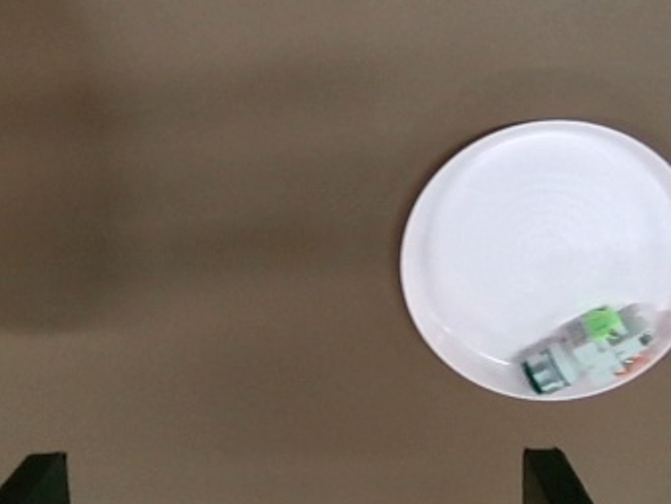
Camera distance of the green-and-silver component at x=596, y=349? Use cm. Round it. 47 cm.
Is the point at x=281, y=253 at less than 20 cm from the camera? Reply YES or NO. NO.
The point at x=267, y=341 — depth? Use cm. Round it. 54 cm.
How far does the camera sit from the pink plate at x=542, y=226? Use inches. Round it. 19 in.
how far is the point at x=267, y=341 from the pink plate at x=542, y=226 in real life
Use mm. 200 mm.
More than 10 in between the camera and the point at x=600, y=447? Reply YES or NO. YES.
